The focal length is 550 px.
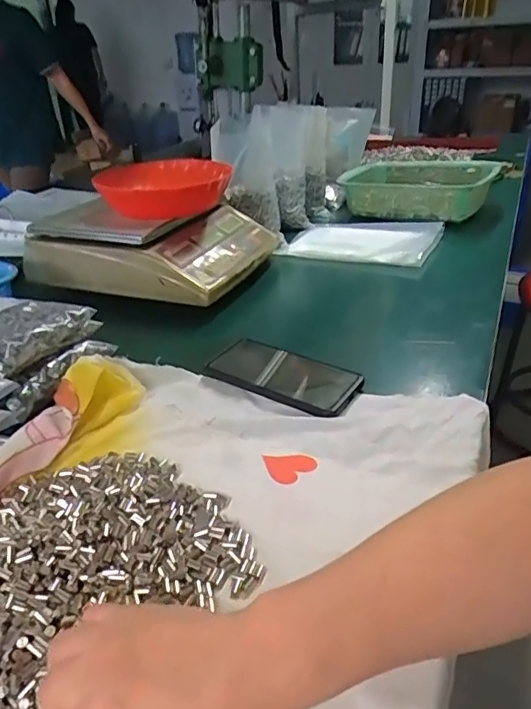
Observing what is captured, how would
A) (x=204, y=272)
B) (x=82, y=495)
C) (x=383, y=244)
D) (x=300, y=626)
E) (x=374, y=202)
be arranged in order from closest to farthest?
(x=300, y=626) < (x=82, y=495) < (x=204, y=272) < (x=383, y=244) < (x=374, y=202)

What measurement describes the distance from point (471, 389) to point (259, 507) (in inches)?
10.25

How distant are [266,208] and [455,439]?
0.63 meters

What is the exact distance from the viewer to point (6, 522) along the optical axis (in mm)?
403

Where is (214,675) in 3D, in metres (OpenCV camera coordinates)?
(-0.023, 0.143, 0.245)

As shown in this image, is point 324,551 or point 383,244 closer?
point 324,551

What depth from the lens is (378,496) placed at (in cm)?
43.6

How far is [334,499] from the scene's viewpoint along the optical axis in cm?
43.5

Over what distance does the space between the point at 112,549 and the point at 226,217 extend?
635 mm

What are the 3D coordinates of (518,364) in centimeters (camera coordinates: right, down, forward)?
(79.7, 3.2, 172.6)

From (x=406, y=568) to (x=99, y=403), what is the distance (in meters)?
0.37

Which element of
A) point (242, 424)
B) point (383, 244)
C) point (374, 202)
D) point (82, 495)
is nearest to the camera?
point (82, 495)

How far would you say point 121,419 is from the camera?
0.54m

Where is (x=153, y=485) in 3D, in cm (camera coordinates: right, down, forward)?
(-9.3, 10.8, 45.4)

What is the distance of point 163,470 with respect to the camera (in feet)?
1.56

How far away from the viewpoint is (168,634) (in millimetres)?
262

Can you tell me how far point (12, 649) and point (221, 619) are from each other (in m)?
0.14

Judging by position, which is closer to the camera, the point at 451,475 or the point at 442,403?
the point at 451,475

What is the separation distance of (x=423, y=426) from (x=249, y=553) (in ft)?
0.67

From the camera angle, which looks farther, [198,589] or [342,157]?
[342,157]

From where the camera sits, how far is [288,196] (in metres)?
1.04

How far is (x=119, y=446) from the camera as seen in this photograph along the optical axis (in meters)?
0.51

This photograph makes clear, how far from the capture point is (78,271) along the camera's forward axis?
80.6 cm
